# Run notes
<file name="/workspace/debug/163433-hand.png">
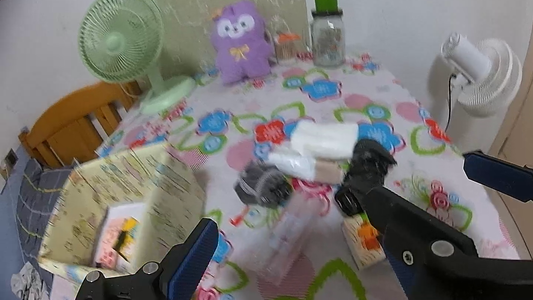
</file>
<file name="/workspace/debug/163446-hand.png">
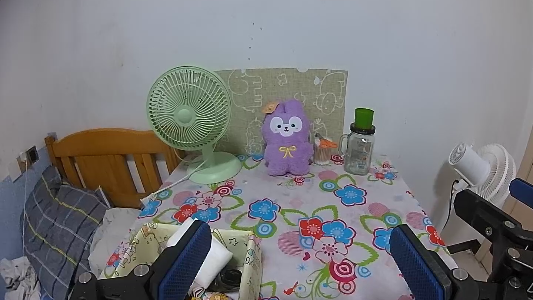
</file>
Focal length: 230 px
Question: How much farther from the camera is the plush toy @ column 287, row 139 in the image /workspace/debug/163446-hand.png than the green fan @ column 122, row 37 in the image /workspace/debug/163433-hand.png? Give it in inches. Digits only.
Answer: 13.1

